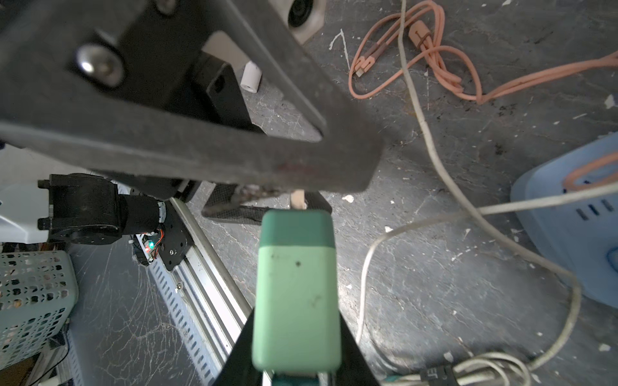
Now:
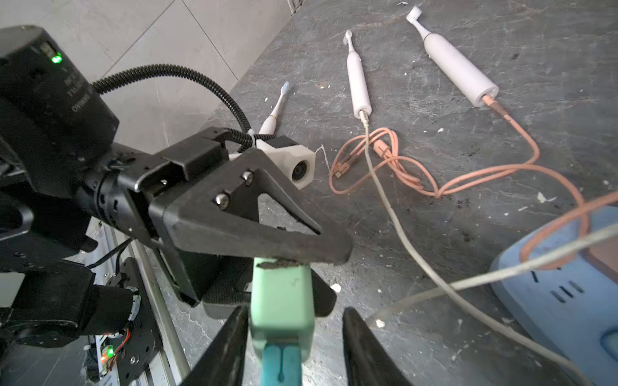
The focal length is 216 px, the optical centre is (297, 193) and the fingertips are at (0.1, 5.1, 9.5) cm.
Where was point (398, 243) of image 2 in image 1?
[422, 155]
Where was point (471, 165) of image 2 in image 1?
[533, 57]
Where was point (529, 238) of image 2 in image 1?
[577, 158]
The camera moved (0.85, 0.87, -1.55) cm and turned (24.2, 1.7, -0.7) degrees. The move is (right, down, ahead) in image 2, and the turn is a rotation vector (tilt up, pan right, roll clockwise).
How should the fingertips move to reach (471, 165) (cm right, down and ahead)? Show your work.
Match in image 1: (533, 57)
Lens distortion: small, but non-square pixels can throw off triangulation
Depth by eye ≈ 23.2 cm
Right of the camera ≈ 18.7 cm
Down from the camera ≈ -2.8 cm
Offset = (right, down, depth) - fingertips = (18.7, -2.8, 23.2) - (0.1, 5.1, 9.5) = (18.6, -7.9, 13.7) cm
If I closed now, would that point be between the fingertips? no
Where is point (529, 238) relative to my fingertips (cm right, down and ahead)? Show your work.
Match in image 1: (577, 158)
Lens distortion: small
Corrected for the turn = (577, 158) rotated by (-24.2, -1.7, 0.7) degrees = (567, 254)
Parallax in x = 567 - 529 = 38 px
Pixels from centre = 567 - 297 = 270 px
Depth = (focal length * move right - pixels from centre * move ahead) / parallax = (216 * 0.85 - 270 * (-1.55)) / 38 = (183.6 - (-418.5)) / 38 = 602.1 / 38 = 15.8 cm
Right of the camera ≈ 17.0 cm
Down from the camera ≈ 3.1 cm
Offset = (right, down, depth) - fingertips = (17.0, 3.1, 15.8) - (0.1, 5.1, 9.5) = (16.9, -2.0, 6.3) cm
If I closed now, would that point be between the fingertips? no
